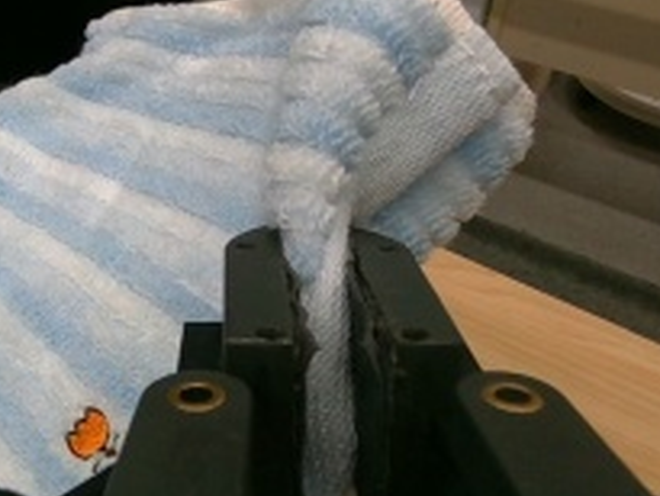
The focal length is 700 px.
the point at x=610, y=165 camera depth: 170.5 centimeters
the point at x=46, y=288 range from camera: 14.0 centimeters
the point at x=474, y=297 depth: 46.9 centimeters
